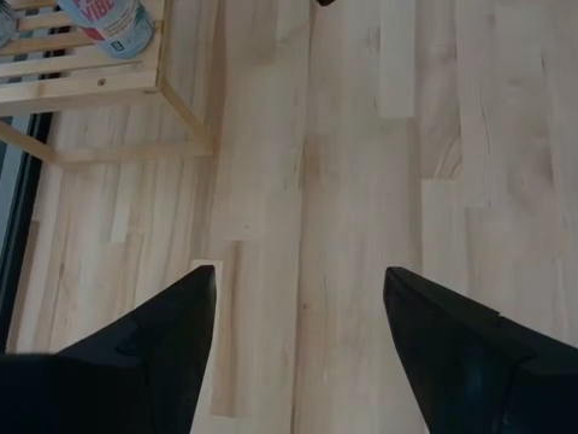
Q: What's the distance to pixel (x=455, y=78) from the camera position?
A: Pixel (x=455, y=78) sits 0.484 meters from the camera.
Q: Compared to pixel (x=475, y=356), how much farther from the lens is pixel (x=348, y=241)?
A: Depth-wise, pixel (x=348, y=241) exceeds pixel (x=475, y=356) by 0.388 meters.
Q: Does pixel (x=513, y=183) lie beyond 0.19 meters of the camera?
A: yes
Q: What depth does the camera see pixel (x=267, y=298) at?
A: Pixel (x=267, y=298) is at a depth of 0.455 meters.
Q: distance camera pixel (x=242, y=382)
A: In camera coordinates, pixel (x=242, y=382) has a depth of 0.436 meters.
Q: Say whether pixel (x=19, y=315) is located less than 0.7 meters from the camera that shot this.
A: yes
